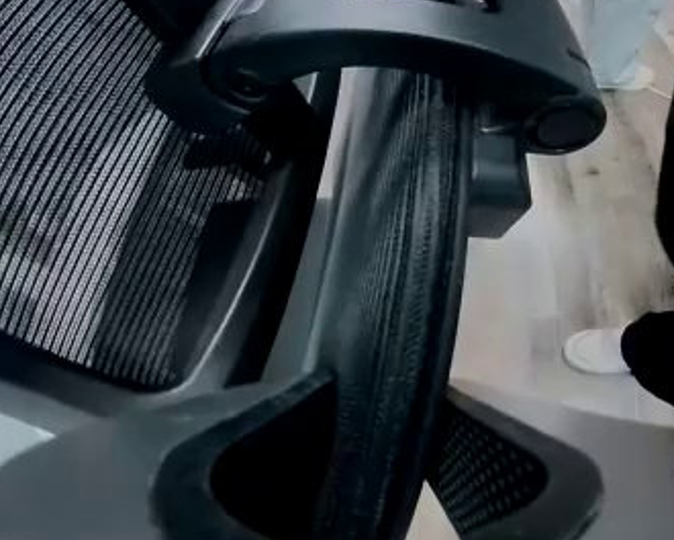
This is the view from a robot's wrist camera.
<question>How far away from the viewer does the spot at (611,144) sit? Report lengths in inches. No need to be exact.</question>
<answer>27 in.</answer>
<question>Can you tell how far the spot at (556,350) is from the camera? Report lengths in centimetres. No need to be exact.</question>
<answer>66 cm.</answer>
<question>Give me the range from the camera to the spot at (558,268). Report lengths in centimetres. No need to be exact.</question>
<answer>70 cm.</answer>
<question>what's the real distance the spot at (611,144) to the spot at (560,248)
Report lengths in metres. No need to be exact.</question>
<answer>0.40 m.</answer>
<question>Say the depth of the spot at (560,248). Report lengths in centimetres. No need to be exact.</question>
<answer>71 cm.</answer>
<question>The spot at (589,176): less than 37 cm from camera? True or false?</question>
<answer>False.</answer>
